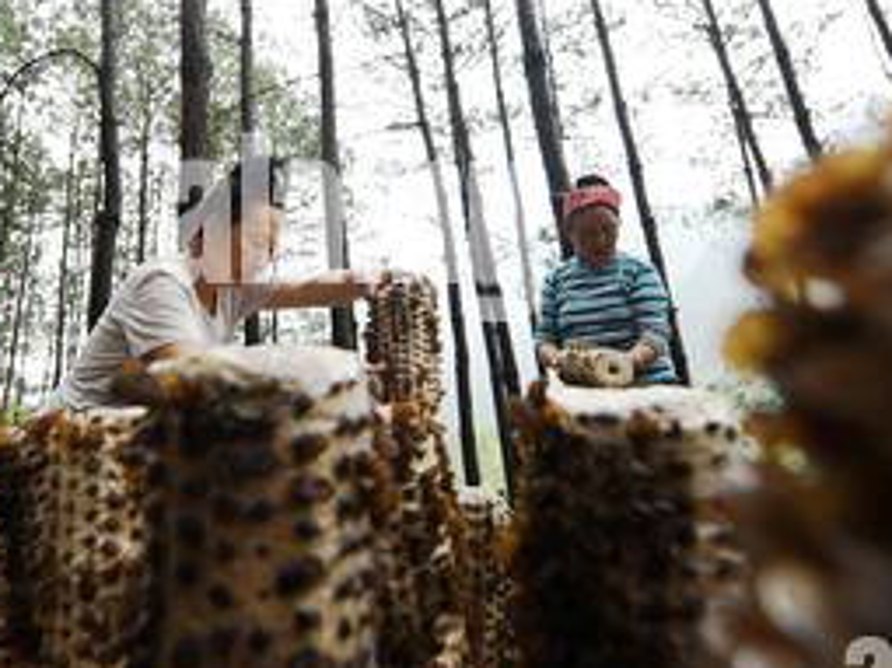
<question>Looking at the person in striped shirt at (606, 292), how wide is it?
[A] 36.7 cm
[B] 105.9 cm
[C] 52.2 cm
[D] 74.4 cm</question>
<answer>[A]</answer>
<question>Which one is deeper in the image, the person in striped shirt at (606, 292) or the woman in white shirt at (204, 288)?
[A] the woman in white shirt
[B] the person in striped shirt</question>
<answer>[B]</answer>
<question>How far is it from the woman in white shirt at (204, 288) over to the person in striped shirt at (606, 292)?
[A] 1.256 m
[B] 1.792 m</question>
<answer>[A]</answer>
